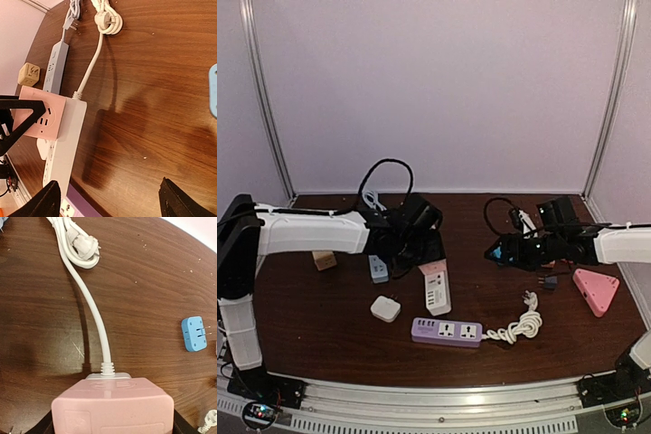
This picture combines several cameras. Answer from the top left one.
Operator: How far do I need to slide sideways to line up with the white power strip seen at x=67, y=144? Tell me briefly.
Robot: About 56mm to the left, I think.
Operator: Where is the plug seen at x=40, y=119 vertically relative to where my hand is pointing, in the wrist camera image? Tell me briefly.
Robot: You need 6mm up.
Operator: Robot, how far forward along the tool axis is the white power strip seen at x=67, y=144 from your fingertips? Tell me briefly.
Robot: Something like 97mm.
